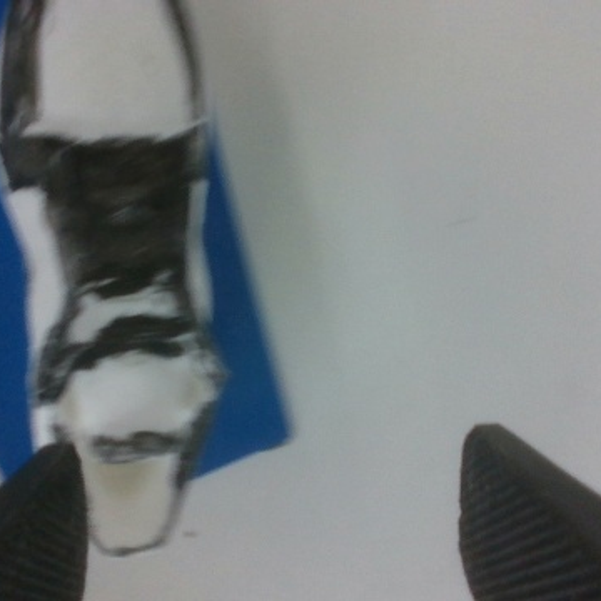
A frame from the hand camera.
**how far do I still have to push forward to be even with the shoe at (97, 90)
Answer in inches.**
3.1in forward.

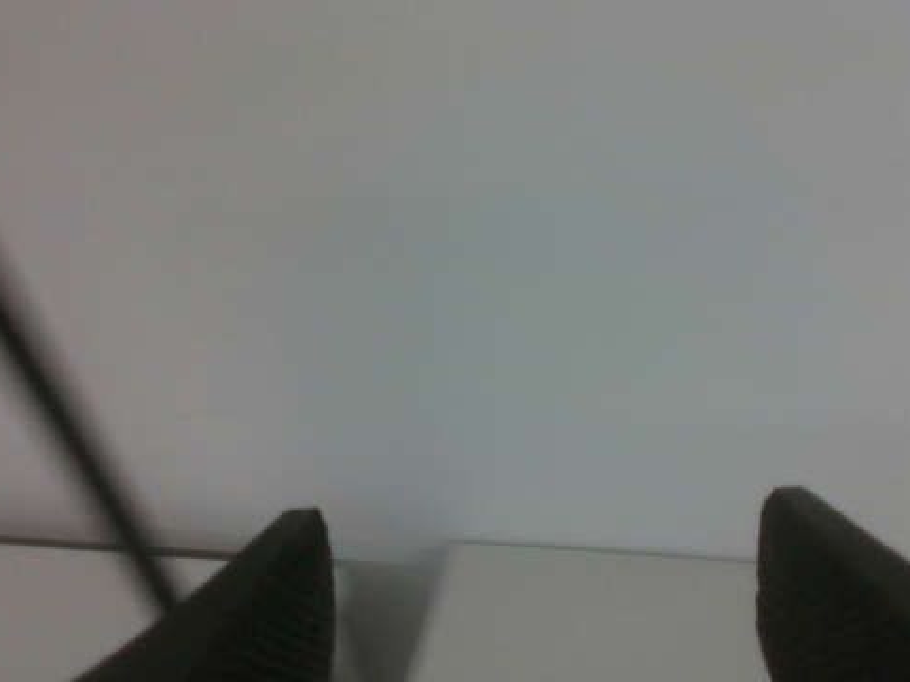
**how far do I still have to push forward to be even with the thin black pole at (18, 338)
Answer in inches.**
11.5in forward.

